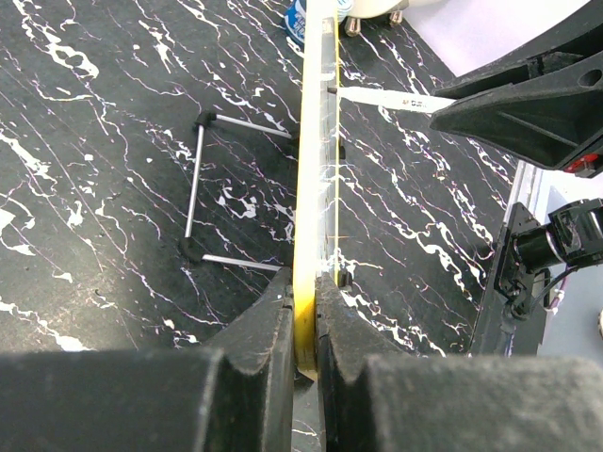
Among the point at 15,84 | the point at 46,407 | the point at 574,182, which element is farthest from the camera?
the point at 574,182

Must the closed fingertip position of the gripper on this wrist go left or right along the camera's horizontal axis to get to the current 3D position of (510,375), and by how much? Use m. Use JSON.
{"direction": "right", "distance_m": 0.016}

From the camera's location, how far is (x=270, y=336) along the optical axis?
86 mm

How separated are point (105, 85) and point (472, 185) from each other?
1.719 feet

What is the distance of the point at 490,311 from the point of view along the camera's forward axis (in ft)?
1.784

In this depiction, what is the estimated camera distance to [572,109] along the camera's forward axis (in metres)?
0.211

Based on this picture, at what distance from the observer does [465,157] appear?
654mm

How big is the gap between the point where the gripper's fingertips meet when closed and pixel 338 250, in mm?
297

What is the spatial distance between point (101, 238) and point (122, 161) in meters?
0.073

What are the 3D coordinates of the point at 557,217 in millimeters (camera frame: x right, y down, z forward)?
(355, -12, 551)

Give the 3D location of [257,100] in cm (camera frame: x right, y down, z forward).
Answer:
(-4.9, -14.2, 46.1)

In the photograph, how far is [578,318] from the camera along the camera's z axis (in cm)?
66.9

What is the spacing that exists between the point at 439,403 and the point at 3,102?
39.4 centimetres

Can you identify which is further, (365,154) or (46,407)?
(365,154)

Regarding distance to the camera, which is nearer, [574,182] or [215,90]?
[215,90]

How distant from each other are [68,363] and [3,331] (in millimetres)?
299

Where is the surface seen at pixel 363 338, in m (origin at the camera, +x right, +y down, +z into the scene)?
(0.013, 0.023, 0.084)

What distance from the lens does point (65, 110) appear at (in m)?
0.344

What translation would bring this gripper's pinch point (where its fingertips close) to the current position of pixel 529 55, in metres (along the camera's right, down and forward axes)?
(0.120, -0.110, 0.063)

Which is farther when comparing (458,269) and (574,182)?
(574,182)

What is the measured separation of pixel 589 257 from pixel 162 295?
1.755 feet

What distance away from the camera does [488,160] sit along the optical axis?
2.269ft

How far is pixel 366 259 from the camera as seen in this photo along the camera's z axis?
461mm

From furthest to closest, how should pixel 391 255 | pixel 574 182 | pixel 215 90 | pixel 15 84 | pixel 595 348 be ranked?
pixel 574 182 > pixel 595 348 > pixel 391 255 > pixel 215 90 > pixel 15 84

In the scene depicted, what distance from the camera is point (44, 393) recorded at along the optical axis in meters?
0.033

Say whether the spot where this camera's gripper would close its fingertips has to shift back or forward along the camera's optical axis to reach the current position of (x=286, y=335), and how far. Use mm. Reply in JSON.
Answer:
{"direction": "back", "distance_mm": 58}

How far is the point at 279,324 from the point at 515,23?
0.765 metres
